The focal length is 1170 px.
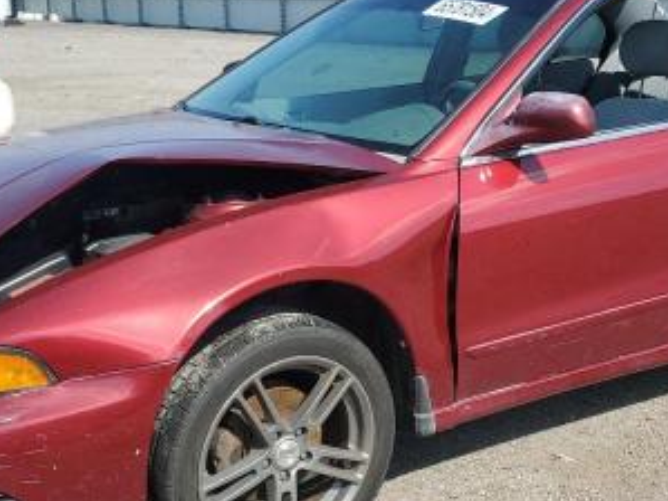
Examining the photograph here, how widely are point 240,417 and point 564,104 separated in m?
1.21

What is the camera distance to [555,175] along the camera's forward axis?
340 centimetres

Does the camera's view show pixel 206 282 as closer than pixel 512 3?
Yes

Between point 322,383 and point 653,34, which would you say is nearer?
point 322,383

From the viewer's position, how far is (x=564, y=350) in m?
3.51

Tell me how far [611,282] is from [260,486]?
125 cm

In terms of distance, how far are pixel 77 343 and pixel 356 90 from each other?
1.58 metres

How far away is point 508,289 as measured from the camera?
3.33 meters

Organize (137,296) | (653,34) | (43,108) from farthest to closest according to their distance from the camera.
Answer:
(43,108) → (653,34) → (137,296)

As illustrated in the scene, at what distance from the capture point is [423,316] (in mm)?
3207

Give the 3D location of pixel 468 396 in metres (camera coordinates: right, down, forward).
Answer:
(0.39, 0.42, 3.37)

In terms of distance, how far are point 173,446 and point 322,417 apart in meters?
0.44

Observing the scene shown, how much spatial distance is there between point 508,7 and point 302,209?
3.87 ft

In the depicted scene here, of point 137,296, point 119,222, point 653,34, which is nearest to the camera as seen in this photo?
point 137,296

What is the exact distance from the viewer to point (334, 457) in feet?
10.3

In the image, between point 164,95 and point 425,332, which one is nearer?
point 425,332

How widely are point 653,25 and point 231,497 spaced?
2.23m

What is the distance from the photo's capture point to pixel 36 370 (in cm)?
271

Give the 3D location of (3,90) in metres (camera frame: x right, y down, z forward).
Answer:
(-2.27, -1.10, 8.22)

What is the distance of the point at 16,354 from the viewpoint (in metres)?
2.70

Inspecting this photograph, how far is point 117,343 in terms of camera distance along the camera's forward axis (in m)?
2.73

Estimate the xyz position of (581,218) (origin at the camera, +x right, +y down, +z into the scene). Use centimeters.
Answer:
(74, -10, 344)

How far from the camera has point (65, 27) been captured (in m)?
39.7
